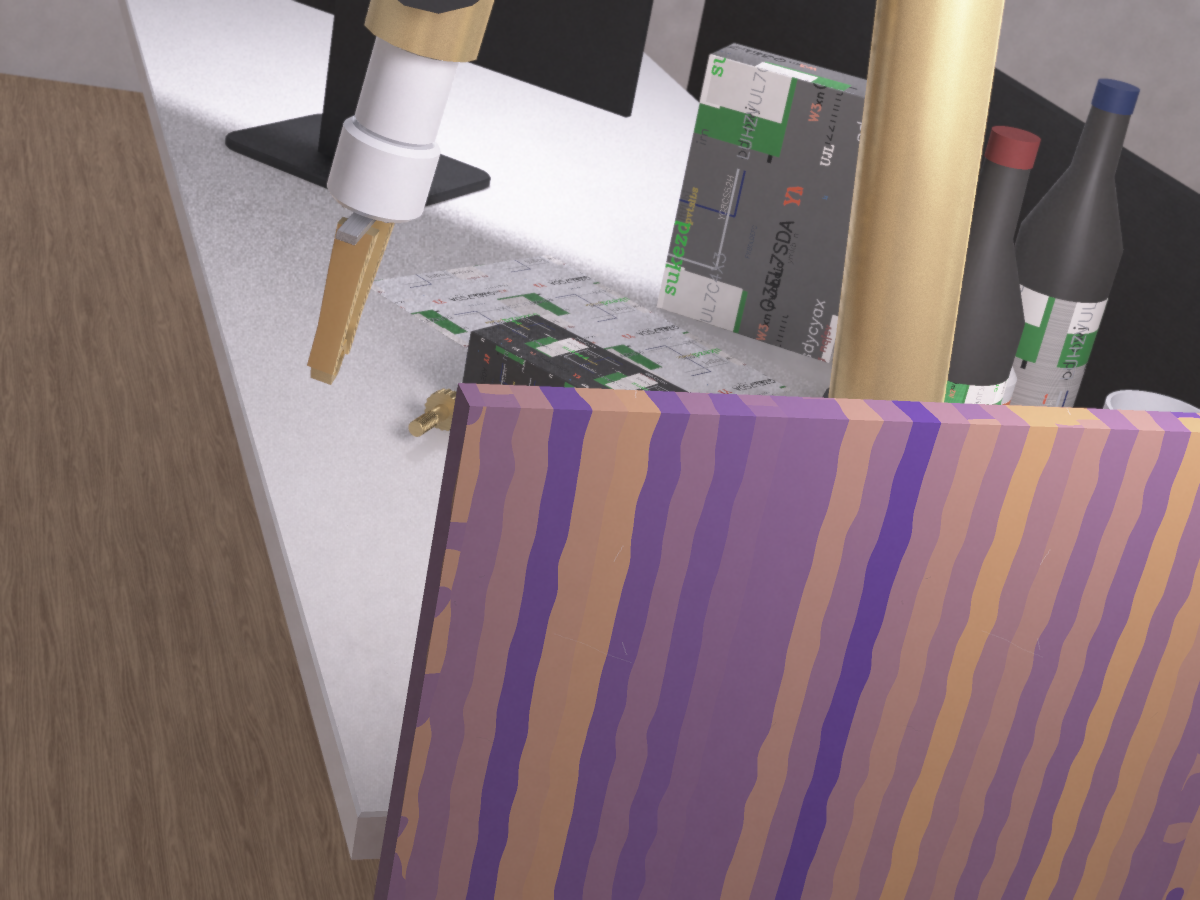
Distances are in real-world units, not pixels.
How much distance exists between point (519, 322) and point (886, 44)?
437 millimetres

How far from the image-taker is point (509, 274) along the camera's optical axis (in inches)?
62.80

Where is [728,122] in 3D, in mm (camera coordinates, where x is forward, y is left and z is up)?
(1507, -105, 268)

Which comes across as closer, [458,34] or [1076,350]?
[458,34]

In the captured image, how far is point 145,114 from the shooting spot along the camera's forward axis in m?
4.08

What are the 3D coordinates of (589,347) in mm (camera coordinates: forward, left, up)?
(1315, 7, 73)

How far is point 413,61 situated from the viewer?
1.02 meters

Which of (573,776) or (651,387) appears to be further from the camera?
(651,387)

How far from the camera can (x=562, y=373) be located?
126.5cm

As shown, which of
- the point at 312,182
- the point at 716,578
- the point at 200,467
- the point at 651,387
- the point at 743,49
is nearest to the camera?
the point at 716,578

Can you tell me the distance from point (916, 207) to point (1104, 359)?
914 millimetres

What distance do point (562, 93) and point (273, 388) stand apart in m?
0.47

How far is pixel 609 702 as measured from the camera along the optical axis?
0.78m

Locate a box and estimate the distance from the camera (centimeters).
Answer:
(767, 201), 151.7 centimeters

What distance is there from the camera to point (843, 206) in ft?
4.90

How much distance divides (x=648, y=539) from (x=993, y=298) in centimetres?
46.1

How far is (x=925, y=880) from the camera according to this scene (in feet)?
2.92

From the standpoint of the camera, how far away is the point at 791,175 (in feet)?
4.93
